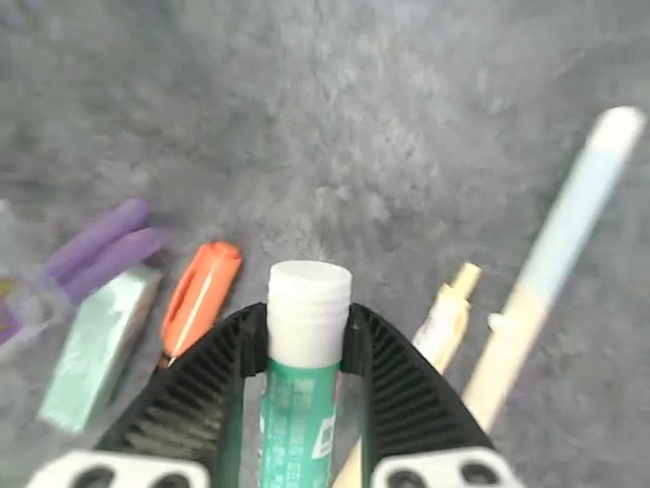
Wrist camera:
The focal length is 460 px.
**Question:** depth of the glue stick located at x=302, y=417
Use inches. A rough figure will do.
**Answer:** 5 inches

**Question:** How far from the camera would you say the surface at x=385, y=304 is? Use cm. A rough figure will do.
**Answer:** 16 centimetres

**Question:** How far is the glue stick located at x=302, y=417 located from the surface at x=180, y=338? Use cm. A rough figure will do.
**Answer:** 6 centimetres

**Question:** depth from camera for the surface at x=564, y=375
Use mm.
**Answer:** 167 millimetres

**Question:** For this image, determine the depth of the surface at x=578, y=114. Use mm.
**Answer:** 150 millimetres

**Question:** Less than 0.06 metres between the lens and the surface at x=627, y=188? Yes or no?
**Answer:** No

